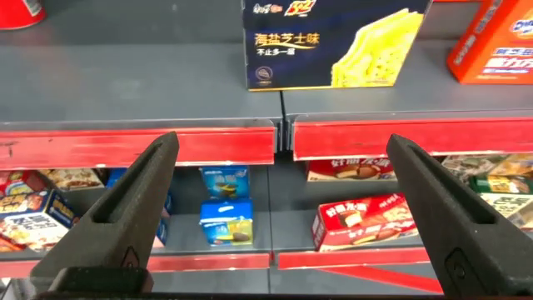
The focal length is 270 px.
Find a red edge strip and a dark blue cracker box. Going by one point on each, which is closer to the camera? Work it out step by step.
Red edge strip: pixel (389, 277), depth: about 89.4 cm
Dark blue cracker box: pixel (226, 221), depth: about 49.6 cm
Compare the depths: 49.6 < 89.4
Closer: dark blue cracker box
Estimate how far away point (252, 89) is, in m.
0.289
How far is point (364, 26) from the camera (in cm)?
23.8
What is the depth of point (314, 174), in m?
0.679
